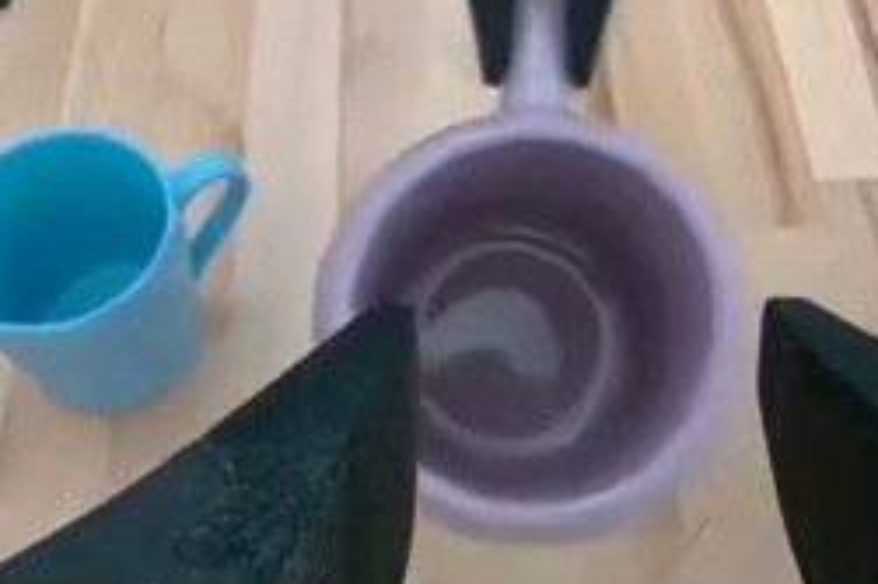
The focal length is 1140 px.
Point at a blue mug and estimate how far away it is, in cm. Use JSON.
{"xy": [71, 257], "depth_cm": 48.5}
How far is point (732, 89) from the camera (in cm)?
58.7
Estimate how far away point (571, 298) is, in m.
0.240
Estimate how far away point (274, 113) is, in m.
0.570
